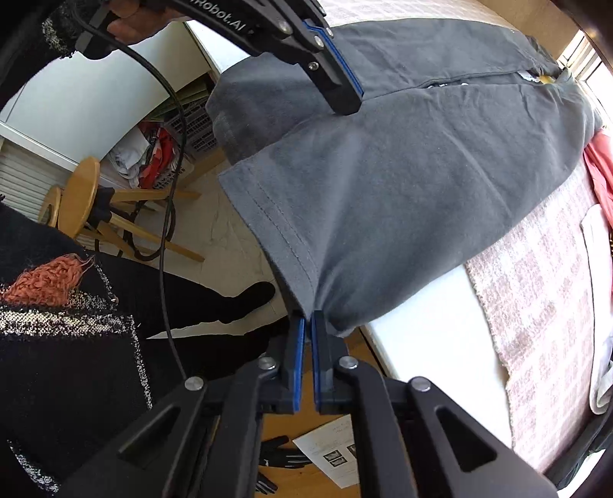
Q: Please report the distance between the lens and the stitched hem at column 283, row 238.
A: about 11 cm
Q: Check whether the distance from the camera to the spot at column 371, row 225 exceeds 26 cm. Return a boolean.
A: false
Q: I'd like the distance from the camera to the spot at column 313, row 102.
A: about 13 cm
Q: i need the depth for the spot at column 440, row 274
A: about 12 cm
Q: Say the depth of the spot at column 221, row 83.
A: about 16 cm
Q: Is the spot at column 337, row 404 at a shallower depth than the spot at column 293, row 185? Return a boolean.
A: true
